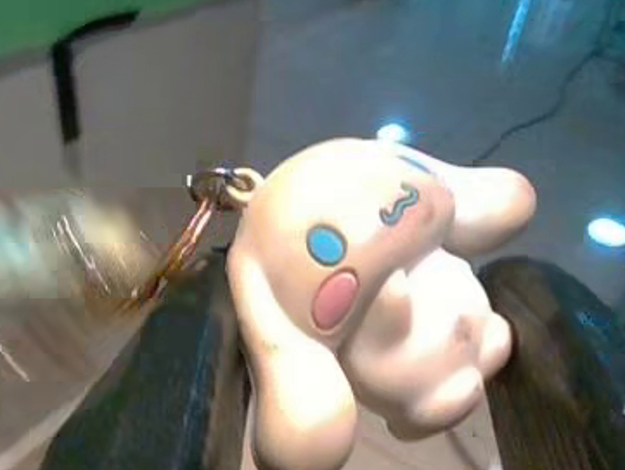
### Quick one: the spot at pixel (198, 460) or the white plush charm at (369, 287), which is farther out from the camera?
white plush charm at (369, 287)

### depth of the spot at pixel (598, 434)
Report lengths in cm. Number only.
6.6

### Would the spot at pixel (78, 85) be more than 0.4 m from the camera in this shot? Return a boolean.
True

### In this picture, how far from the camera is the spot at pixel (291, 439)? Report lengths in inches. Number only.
3.1

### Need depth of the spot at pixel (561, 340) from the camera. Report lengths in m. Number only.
0.078

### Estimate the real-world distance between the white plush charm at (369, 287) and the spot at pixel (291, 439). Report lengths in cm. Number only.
1.9

